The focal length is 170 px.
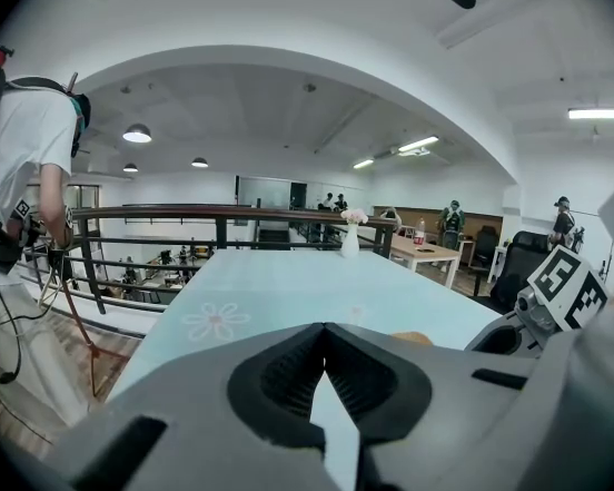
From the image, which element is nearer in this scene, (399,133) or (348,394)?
(348,394)

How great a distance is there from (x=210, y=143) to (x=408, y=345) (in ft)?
22.481

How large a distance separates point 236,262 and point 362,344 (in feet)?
2.498

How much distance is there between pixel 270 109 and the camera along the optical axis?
11.540ft

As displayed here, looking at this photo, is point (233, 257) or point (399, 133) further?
point (399, 133)

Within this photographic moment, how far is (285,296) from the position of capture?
506 millimetres

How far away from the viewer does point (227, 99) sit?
3014 millimetres

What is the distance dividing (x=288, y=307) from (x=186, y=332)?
0.259 meters

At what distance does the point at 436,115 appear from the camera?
1129mm

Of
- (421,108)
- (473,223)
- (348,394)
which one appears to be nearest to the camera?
(348,394)

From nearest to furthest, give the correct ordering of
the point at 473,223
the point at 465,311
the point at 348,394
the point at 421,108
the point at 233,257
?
the point at 348,394
the point at 465,311
the point at 233,257
the point at 421,108
the point at 473,223

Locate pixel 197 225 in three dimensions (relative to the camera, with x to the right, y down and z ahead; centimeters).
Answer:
(-402.1, -71.2, 562.0)

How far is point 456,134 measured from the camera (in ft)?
4.275

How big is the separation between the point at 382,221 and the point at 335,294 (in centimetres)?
95.3

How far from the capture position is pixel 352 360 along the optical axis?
7.6cm

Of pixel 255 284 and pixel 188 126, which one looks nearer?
pixel 255 284

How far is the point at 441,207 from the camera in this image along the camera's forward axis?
12.674 ft

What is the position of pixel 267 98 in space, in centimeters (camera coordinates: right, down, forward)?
(-96.4, -333.3, 306.1)

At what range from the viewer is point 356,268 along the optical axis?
30.77 inches

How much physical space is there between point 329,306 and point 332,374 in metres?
0.386

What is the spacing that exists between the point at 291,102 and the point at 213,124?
260.8 centimetres

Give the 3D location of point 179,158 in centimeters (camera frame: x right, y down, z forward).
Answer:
(-458.3, -303.1, 484.9)

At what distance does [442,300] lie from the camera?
1.599 feet
